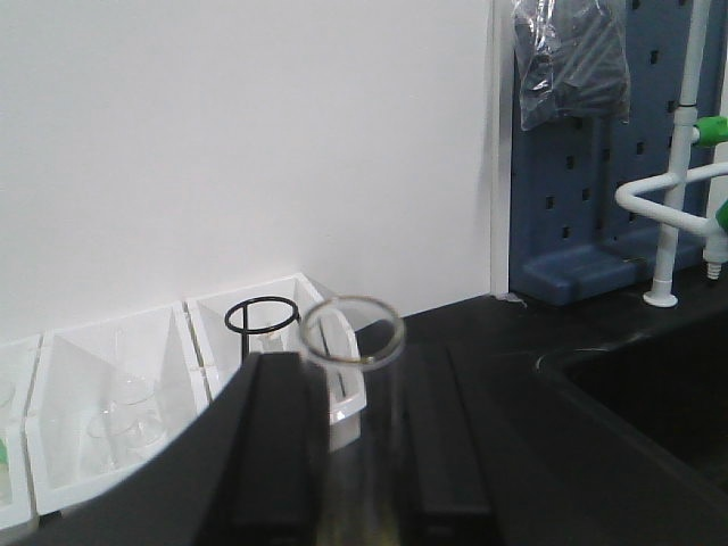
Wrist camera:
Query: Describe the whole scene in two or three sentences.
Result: A blurry, clear tube-like object is held between dark gripper fingers in the foreground, above a black work surface. White bins with clear round items and a black-rimmed item stand on the left, in front of a plain white wall. On the right are a blue panel with holes, a clear plastic bag hanging on it, and white pipes with green parts.
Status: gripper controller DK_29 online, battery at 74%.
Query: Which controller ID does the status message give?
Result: DK_29
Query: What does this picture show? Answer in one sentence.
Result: A gripper's dark fingers hold a blurry, clear tube-like object over a black surface, with white bins and a blue panel with holes behind it.
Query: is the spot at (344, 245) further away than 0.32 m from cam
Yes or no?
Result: Yes.
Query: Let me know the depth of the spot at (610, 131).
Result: 0.866 m.
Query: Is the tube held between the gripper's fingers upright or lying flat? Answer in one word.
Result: Upright
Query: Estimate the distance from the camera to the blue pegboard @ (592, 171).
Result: 0.877 m.
